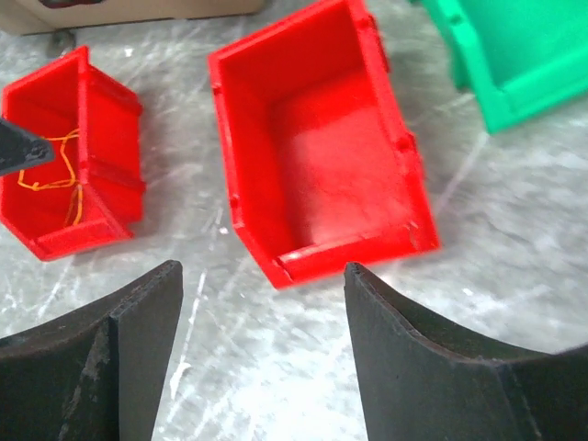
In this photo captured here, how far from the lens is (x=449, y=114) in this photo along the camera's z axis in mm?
304

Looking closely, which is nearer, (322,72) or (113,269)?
(322,72)

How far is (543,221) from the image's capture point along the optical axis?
26.8 centimetres

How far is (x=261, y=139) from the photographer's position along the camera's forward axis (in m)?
0.329

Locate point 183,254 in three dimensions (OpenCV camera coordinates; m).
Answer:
(-0.104, 0.031, 0.369)

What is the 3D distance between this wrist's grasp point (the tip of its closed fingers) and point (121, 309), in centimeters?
6.3

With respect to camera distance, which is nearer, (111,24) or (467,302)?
(467,302)

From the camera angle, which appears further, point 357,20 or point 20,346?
point 357,20

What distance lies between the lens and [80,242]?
0.371m

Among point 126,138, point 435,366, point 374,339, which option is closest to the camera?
point 435,366

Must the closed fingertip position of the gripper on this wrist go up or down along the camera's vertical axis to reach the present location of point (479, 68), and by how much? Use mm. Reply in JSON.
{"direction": "up", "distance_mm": 108}

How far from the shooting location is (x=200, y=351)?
34.3 centimetres

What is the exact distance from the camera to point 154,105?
419 millimetres

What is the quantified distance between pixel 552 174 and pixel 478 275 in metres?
0.083

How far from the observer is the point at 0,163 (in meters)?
0.227

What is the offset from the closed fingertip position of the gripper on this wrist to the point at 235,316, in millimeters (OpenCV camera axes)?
(-37, 63, 188)

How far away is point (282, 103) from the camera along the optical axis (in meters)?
0.356

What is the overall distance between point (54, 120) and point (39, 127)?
0.020m

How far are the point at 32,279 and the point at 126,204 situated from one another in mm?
179

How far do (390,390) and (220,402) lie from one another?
0.906 ft

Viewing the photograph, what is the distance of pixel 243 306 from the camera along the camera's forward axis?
0.336 metres

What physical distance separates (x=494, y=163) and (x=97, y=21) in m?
0.457

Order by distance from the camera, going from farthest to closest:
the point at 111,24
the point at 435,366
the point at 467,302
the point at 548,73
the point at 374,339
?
the point at 111,24 → the point at 467,302 → the point at 548,73 → the point at 374,339 → the point at 435,366

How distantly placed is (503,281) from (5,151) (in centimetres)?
32.5

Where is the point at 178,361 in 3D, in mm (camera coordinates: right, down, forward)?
(-102, 125, 348)

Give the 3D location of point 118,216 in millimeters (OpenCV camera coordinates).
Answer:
(-158, -4, 352)

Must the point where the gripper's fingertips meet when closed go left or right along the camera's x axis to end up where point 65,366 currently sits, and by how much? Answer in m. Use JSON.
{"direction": "left", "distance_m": 0.027}
